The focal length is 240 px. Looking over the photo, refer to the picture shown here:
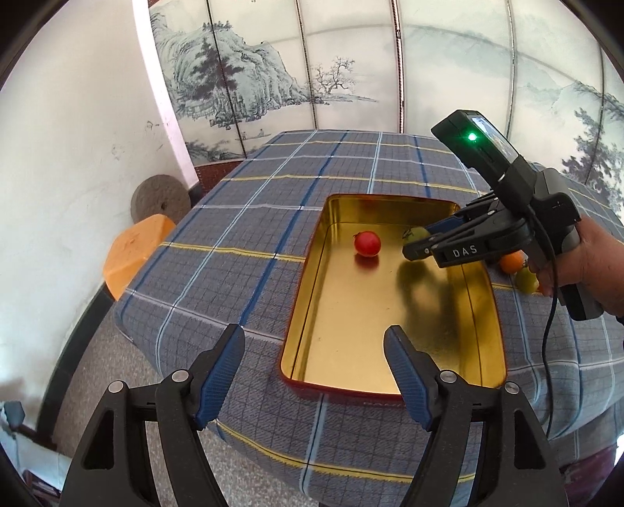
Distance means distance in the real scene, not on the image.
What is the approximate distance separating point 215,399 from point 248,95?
145.8cm

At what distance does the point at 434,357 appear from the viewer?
0.189 m

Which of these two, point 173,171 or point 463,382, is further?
point 173,171

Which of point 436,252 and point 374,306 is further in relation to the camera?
point 374,306

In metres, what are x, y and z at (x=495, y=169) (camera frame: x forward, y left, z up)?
(0.113, -0.118, 0.061)

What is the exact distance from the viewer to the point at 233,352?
94 millimetres

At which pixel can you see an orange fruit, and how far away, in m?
(511,262), 0.218 m

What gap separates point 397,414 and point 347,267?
0.171m

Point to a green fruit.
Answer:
(526,280)

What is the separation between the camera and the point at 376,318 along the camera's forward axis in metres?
0.229

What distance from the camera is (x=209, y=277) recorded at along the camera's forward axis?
0.296m

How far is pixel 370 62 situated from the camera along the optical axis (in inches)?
28.40

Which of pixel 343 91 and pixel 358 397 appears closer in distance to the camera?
pixel 358 397

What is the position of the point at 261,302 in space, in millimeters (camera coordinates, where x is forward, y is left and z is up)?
(261, 57, -43)

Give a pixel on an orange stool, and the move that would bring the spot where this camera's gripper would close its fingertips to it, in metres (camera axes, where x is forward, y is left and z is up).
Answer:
[136, 253], offset (0.514, 0.591, 0.069)

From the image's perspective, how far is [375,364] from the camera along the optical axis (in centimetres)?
19.7

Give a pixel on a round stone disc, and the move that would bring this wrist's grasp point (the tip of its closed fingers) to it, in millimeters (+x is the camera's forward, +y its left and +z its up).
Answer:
(160, 195), offset (1182, 1018, 492)

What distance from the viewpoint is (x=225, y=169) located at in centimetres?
152.2

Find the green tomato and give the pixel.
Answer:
(419, 233)

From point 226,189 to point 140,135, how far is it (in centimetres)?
134.8

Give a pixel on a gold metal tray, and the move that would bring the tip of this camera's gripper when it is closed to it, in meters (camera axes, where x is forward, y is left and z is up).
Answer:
(343, 374), offset (0.065, -0.027, -0.063)

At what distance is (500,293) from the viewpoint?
218 millimetres

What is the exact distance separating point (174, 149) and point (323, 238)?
175.2cm
